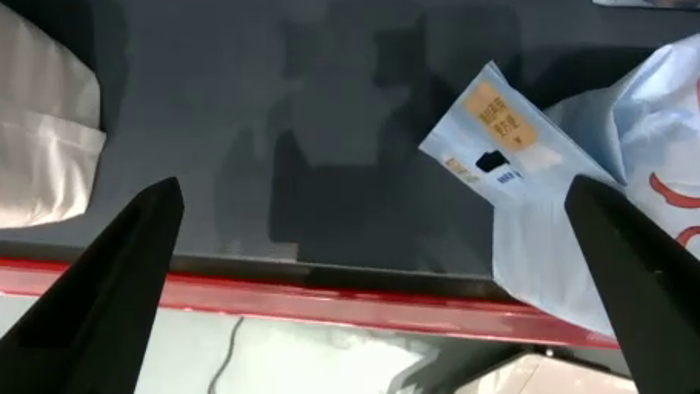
Question: Check: point (656, 74) nearer than 86mm to camera? Yes or no?
Answer: No

Question: Can you tell how far point (526, 28) is from the camera in millimetres?
Answer: About 226mm.

Question: In this photo, does point (340, 19) lie less than 300mm from the point the shot was taken from? Yes or no?
Answer: Yes

Question: I want the depth gap: how far behind point (631, 183) is point (260, 268) in millimetres?
Answer: 103mm behind.

Question: Is point (416, 205) in excess of 500mm from the lens? Yes or no?
Answer: No

Question: Estimate the camera's range to point (182, 387). (in millimetres)
Answer: 1077mm, roughly.

